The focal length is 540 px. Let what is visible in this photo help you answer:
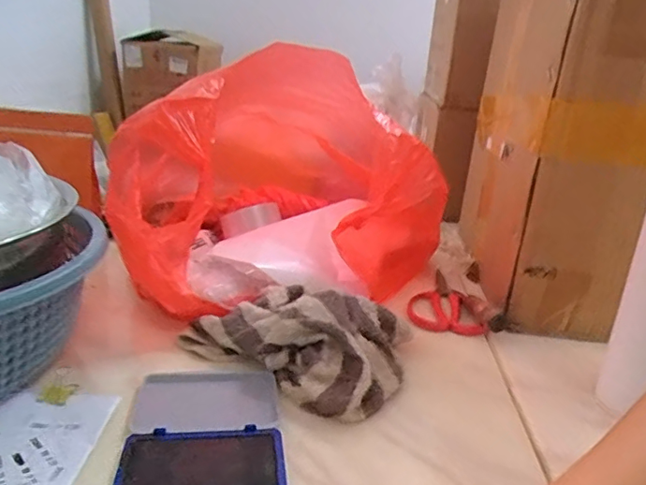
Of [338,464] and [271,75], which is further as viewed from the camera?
[271,75]

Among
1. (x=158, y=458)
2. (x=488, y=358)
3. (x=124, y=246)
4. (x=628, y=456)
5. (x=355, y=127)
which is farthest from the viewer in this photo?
(x=355, y=127)

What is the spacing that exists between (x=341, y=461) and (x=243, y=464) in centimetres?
7.7

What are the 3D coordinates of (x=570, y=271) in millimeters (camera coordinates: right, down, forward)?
(270, 31, 587)

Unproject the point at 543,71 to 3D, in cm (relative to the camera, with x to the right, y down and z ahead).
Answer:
(23.6, -18.3, 57.8)

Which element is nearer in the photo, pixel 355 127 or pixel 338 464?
pixel 338 464

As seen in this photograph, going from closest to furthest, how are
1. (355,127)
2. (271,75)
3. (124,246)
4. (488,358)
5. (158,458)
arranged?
(158,458)
(124,246)
(488,358)
(271,75)
(355,127)

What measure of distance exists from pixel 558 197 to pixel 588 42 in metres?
0.15

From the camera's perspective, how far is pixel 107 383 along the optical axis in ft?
1.59

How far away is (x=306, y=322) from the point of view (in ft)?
1.60

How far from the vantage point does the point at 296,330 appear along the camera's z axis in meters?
0.49

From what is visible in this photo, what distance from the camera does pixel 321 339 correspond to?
0.49 meters

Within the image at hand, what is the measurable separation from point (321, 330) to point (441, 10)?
0.89 m

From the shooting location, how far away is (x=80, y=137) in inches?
30.36

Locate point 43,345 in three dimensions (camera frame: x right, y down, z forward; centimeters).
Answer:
(-23.7, 8.8, 45.7)

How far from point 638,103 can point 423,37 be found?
81.9 centimetres

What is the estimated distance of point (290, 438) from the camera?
438 mm

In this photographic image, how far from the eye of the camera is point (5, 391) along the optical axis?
0.44m

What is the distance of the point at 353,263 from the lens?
68.7cm

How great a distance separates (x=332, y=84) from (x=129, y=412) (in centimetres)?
51.8

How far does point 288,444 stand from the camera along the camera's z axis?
1.419 feet

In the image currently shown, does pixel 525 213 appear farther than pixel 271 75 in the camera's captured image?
No

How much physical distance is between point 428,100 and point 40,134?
0.80m
